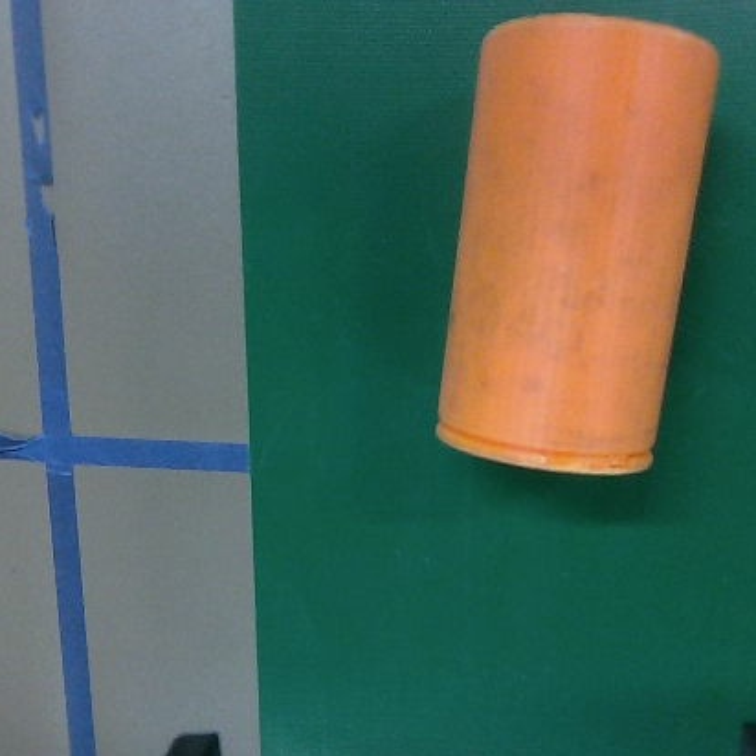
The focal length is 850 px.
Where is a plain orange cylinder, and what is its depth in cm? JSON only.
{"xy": [589, 101], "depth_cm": 15.2}
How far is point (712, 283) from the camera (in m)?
0.19
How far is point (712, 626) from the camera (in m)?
0.20
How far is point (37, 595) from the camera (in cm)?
30.6
